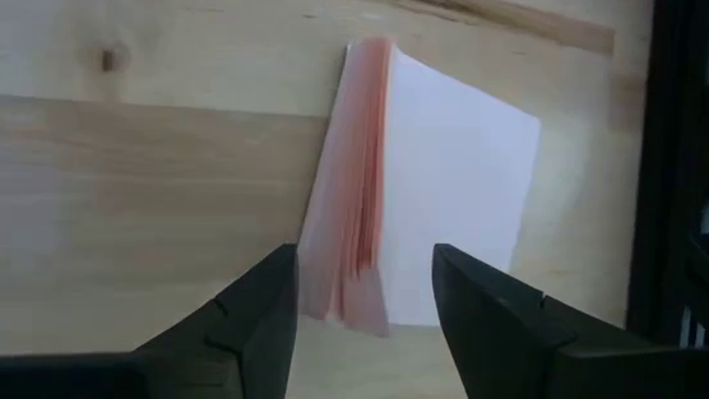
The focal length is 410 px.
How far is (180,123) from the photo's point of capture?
99 mm

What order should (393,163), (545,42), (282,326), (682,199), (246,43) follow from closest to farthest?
1. (282,326)
2. (246,43)
3. (393,163)
4. (545,42)
5. (682,199)

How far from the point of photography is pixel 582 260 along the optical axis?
6.80 inches

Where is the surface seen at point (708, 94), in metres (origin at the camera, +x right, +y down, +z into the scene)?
(0.142, -0.042, 0.169)

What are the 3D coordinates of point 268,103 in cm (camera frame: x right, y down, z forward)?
(-2.3, -2.5, 10.8)

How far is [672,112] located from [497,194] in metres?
0.095

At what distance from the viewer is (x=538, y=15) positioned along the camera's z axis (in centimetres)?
14.6

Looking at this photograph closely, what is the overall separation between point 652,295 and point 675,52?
0.340 ft

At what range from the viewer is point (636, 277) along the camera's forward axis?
18.8 centimetres

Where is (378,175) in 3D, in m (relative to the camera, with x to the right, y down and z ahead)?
(0.007, -0.007, 0.121)

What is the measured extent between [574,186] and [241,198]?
130 mm

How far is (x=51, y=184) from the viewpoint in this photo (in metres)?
0.089

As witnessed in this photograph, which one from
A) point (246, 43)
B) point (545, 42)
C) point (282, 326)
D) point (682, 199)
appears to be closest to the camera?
point (282, 326)

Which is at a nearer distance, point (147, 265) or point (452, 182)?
point (147, 265)

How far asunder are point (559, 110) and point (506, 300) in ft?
0.353

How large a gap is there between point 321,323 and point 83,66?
0.297ft

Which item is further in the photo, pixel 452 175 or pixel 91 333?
pixel 452 175

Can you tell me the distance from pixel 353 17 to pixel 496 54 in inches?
2.13

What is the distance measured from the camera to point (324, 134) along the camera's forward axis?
0.382 ft

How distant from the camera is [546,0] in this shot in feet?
0.482

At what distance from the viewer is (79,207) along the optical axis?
92mm

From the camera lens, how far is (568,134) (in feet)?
0.525

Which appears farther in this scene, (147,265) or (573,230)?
(573,230)
